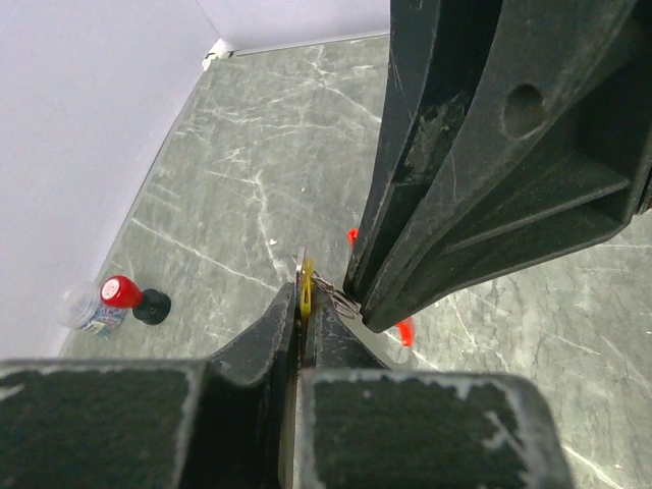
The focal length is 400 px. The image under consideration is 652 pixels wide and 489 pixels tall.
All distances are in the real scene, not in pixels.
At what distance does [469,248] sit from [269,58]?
2.056 ft

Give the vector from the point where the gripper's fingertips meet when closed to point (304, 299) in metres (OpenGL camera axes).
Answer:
(-0.008, 0.003, 0.027)

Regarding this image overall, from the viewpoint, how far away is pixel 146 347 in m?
0.472

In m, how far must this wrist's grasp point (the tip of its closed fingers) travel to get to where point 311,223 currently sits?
0.323

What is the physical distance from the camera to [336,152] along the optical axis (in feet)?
1.655

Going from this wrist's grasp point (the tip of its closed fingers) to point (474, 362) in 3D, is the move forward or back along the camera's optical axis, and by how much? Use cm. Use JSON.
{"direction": "forward", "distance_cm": 19.3}

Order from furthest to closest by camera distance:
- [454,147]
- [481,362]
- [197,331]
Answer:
[197,331], [481,362], [454,147]

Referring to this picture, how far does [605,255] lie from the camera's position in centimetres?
34.2

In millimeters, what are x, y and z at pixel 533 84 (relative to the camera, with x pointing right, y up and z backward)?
(36, 28, -68)

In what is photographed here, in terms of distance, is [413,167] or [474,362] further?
[474,362]

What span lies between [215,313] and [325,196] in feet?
0.617

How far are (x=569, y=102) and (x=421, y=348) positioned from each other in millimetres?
321

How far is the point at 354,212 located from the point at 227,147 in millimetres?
242

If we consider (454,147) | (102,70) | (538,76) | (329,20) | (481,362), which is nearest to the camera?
(538,76)

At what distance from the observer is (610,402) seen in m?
0.296

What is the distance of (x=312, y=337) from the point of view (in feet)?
0.310

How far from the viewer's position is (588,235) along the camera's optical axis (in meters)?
0.114

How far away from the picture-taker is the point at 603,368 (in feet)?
1.008

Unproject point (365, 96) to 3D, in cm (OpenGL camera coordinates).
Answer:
(5.4, 20.1, -53.1)

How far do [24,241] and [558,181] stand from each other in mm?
581

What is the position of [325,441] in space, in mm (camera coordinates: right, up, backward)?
(0, -15, -31)

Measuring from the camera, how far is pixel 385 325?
12.4 cm

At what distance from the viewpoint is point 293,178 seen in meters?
0.509

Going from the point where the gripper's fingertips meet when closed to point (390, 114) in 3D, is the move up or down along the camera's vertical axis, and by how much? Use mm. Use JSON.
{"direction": "up", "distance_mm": 53}

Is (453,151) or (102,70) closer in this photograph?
(453,151)

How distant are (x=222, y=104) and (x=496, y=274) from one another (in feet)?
1.981

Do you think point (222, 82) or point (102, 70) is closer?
point (102, 70)
